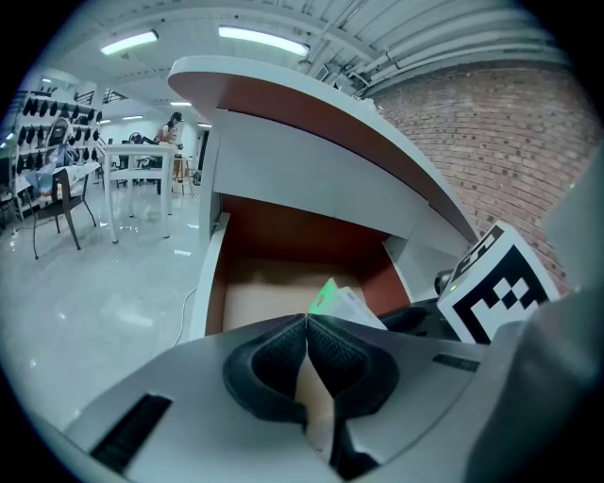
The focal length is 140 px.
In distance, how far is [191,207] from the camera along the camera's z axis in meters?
1.913

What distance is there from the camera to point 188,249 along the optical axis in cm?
104.0

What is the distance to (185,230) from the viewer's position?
128.0 centimetres

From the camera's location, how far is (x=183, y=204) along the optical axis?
1.929 meters

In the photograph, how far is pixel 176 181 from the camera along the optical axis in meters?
2.053

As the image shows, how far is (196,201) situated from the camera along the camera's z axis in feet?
7.420
